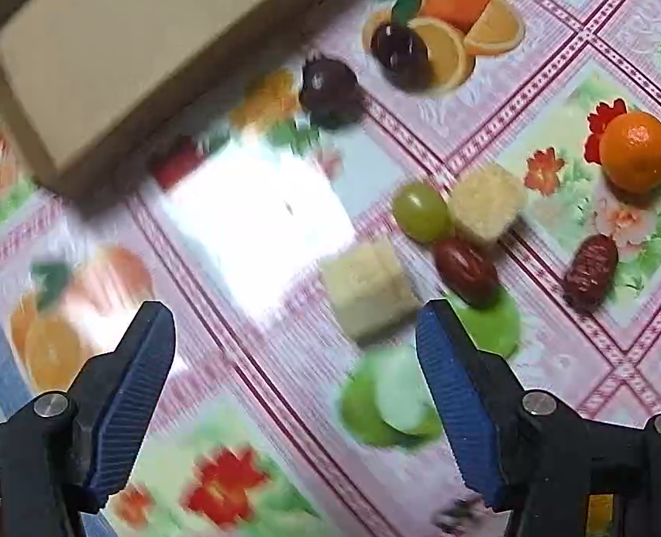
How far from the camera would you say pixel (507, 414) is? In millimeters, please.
Depth: 80 millimeters.
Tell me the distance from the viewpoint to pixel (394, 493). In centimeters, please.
Somewhere near 18.5 centimeters.
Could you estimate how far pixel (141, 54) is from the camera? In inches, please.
Looks like 9.6 inches.
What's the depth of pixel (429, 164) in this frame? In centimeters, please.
21.4 centimeters from the camera.
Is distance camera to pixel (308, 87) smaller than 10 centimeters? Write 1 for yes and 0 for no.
0
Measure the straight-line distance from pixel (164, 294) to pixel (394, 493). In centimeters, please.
Around 13.7 centimeters, point to point.
